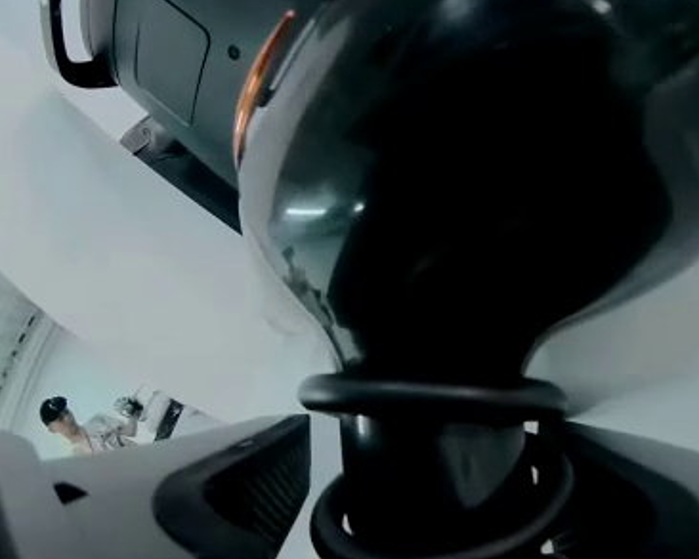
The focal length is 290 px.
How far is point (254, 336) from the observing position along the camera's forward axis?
0.462 metres

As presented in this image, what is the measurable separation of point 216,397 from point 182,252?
0.228 m

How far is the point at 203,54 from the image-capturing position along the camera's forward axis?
0.292m

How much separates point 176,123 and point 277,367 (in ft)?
1.358

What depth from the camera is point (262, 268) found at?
0.475 meters

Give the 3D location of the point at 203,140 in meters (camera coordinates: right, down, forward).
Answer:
(-0.228, -0.205, 0.413)

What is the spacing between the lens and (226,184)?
0.495 meters

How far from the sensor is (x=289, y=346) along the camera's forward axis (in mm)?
481

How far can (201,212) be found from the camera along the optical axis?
0.443 meters

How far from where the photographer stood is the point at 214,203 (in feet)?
1.622

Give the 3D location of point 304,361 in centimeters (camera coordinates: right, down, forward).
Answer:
(-7.6, 13.3, 47.5)

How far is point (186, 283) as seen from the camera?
1.392ft

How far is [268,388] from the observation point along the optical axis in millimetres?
463

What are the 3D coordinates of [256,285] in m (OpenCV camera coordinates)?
(-0.147, 0.009, 0.469)
